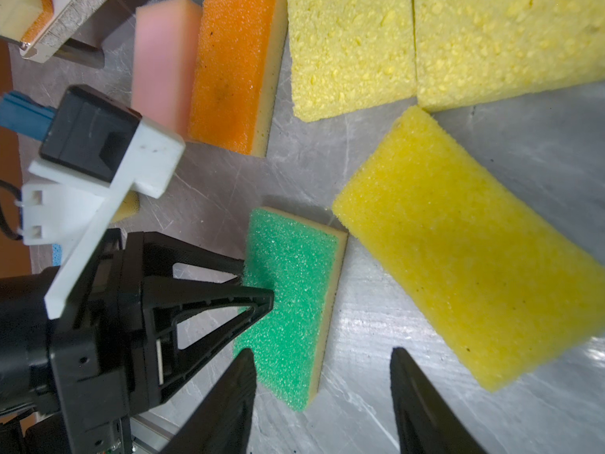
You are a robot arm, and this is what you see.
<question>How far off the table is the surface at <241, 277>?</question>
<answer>Its height is 1.6 centimeters.</answer>
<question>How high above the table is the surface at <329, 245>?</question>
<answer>It's 1.9 centimeters up.</answer>
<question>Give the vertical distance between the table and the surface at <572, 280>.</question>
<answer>It's 2.2 centimeters up.</answer>
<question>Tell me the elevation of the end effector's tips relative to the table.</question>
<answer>The drop is 7.9 centimeters.</answer>
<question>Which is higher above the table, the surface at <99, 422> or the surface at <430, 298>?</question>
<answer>It's the surface at <99, 422>.</answer>
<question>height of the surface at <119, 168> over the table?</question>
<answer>Its height is 10.0 centimeters.</answer>
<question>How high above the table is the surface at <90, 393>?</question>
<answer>Its height is 11.3 centimeters.</answer>
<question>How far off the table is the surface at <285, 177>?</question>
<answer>Its height is 0.0 centimeters.</answer>
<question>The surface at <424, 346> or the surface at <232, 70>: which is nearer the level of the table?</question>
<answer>It's the surface at <424, 346>.</answer>
